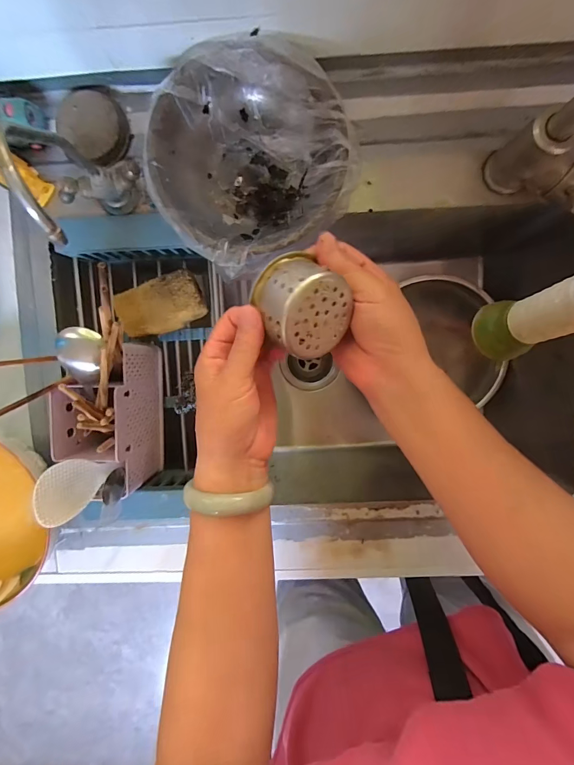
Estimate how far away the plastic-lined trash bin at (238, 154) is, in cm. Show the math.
Opposite edges: (249, 32), (249, 279)
Physical span ≈ 26.6 cm
Span in the image = 279 - 32 = 247 px
Focal length ≈ 370 px
Distance = focal length · physical span / span in the image = 370 · 26.6 / 247 = 39.8 cm
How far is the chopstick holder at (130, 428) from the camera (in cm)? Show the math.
Opposite edges: (126, 342), (126, 495)
Physical span ≈ 19.1 cm
Span in the image = 495 - 342 = 153 px
Distance = focal length · physical span / span in the image = 370 · 19.1 / 153 = 46.2 cm
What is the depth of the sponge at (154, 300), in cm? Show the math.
Opposite edges: (119, 322), (201, 291)
Physical span ≈ 11.5 cm
Span in the image = √((201 - 119)² + (322 - 291)²) = 88 px
Distance = focal length · physical span / span in the image = 370 · 11.5 / 88 = 48.4 cm
